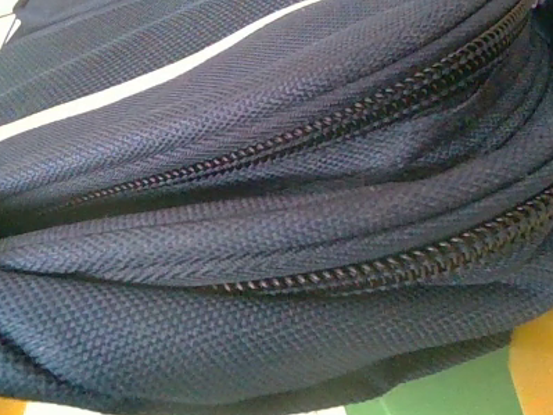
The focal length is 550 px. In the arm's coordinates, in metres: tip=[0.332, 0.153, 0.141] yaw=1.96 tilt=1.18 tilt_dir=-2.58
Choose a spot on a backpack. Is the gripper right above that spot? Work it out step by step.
Backpack: at (340, 103)
Spot straight below the gripper: (270, 338)
Offset right in the image ≈ 0.023 m
Offset up in the image ≈ 0.023 m
Image right, in the arm's axes = (cos(yaw), sin(yaw)) = (cos(1.96), sin(1.96)) = (-0.379, 0.925)
Image up, in the arm's axes = (-sin(yaw), cos(yaw)) = (-0.925, -0.379)
Move = offset right * image right + offset up * image up = 0.023 * (-0.379, 0.925) + 0.023 * (-0.925, -0.379) = (-0.030, 0.013) m
New position = tip + move = (0.332, 0.153) + (-0.030, 0.013) = (0.302, 0.166) m
Distance to move = sqrt((-0.030)^2 + 0.013^2) = 0.033 m
Lined up (within 0.02 m)? 0.033 >= 0.02, so no
